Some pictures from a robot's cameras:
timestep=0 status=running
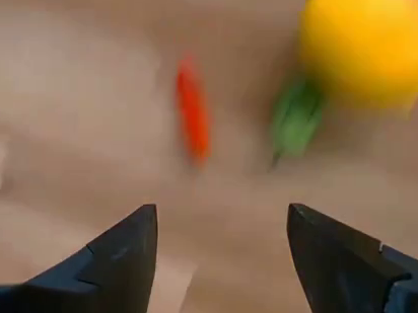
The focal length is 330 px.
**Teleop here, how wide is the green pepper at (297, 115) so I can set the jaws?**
2.4 cm.

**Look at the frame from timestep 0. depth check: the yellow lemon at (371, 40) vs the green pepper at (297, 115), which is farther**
The green pepper.

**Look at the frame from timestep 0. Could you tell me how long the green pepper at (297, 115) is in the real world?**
4.2 cm.

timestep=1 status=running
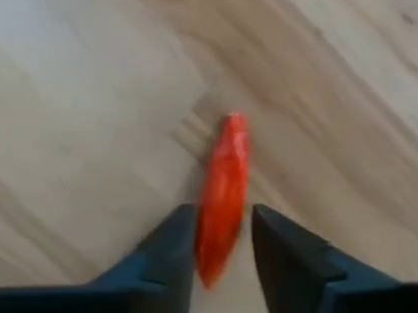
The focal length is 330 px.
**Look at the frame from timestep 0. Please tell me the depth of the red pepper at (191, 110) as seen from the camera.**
18.3 cm.

